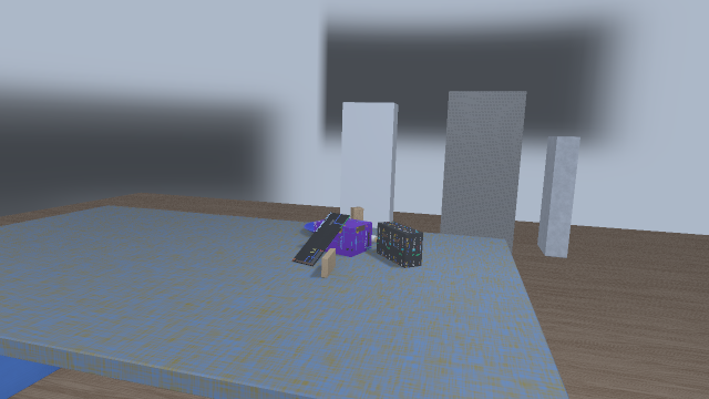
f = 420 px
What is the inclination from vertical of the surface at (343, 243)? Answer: Approx. 0 deg.
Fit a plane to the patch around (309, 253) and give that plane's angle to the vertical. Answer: Approx. 58 deg.
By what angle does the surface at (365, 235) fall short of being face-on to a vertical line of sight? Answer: Approx. 90 deg.
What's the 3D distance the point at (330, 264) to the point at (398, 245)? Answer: Approx. 17.0cm.
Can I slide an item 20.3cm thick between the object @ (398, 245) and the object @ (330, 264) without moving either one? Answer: No.
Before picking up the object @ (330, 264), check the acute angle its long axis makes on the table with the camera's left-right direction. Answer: Approx. 81 deg.
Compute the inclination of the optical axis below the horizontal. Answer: Approx. 9 deg.
